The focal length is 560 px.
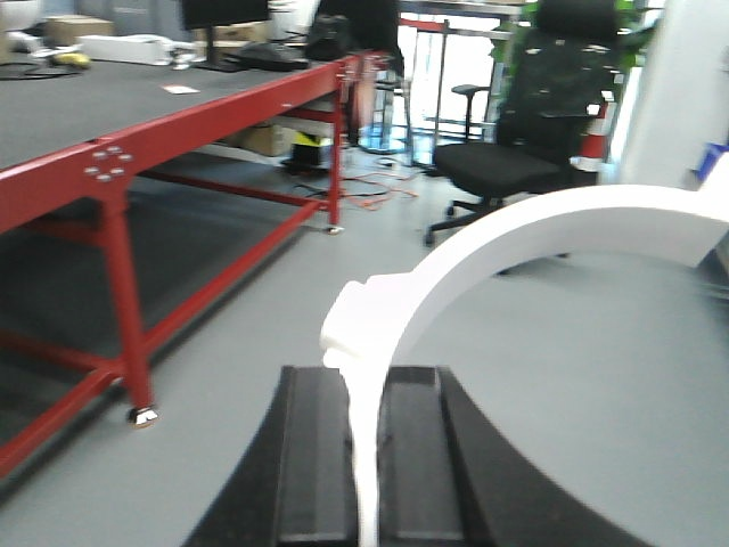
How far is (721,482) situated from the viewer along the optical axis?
143.6 cm

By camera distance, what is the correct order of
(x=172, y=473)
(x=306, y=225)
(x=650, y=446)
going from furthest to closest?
(x=306, y=225), (x=650, y=446), (x=172, y=473)

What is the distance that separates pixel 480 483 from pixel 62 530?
4.747 ft

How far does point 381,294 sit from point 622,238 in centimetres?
6.5

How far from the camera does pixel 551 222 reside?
0.448 feet

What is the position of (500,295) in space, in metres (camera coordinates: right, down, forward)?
(0.548, 0.157, 2.213)

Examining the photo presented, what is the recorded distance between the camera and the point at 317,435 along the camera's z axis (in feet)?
0.294

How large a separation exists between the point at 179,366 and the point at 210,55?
1.152 metres

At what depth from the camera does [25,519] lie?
125.5cm

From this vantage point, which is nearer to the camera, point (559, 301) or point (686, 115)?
point (559, 301)

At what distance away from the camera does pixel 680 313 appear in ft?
7.085

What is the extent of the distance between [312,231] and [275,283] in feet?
1.677

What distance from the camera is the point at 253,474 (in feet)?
0.268

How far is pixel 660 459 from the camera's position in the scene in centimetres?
149.5

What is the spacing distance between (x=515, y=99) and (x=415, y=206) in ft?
2.364

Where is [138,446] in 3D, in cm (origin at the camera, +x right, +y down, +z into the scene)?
(-56.7, 48.7, 145.9)

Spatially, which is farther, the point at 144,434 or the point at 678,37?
the point at 678,37

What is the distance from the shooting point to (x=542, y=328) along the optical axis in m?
2.013

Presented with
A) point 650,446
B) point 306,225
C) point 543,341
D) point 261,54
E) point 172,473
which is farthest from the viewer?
point 306,225

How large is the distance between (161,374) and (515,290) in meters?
1.348

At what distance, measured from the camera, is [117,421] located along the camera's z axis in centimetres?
153.8

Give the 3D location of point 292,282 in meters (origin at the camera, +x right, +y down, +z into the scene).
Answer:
(-0.271, 0.105, 2.239)
